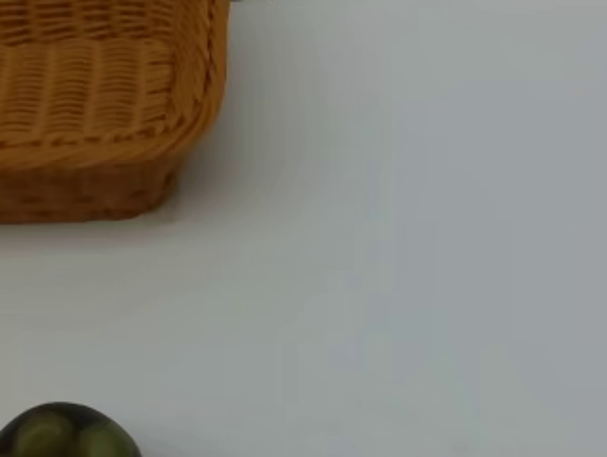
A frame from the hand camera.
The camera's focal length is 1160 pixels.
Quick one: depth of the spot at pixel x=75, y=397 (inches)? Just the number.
18.2

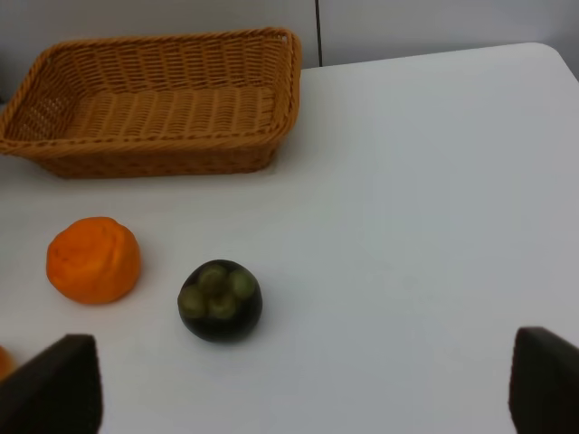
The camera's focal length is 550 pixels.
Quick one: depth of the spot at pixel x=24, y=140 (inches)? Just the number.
21.6

